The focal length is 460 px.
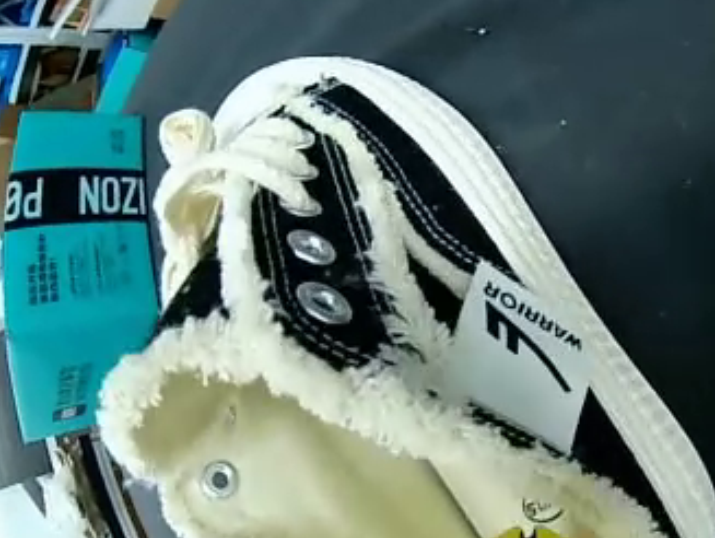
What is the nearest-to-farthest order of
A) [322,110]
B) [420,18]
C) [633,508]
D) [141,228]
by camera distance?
[633,508] → [322,110] → [420,18] → [141,228]

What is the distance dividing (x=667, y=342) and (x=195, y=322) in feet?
0.40

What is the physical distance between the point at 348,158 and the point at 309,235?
38 mm

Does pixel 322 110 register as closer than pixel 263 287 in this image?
No

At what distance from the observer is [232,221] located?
0.324ft

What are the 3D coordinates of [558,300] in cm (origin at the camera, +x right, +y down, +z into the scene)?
(5.8, 0.9, 12.3)

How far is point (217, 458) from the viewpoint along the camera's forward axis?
0.11m

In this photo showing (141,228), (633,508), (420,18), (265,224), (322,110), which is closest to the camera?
(633,508)

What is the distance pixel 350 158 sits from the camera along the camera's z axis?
0.13 metres

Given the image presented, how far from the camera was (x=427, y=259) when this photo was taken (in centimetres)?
11.1

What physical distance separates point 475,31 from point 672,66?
7.7 centimetres

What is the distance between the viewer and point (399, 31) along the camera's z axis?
0.618ft

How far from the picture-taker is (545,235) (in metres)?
0.14

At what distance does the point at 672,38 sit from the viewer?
0.358ft

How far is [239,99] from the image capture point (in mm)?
174

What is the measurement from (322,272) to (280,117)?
74 mm

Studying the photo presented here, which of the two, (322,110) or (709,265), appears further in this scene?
(322,110)

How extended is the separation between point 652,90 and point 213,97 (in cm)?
28.9

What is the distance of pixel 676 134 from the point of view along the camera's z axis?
109 millimetres

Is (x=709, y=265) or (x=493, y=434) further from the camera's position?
(x=709, y=265)

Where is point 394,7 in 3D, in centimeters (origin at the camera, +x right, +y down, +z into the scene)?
(0.7, -12.2, 19.2)

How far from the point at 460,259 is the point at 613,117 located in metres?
0.07

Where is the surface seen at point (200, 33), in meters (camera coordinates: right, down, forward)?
(-0.155, -0.206, 0.355)
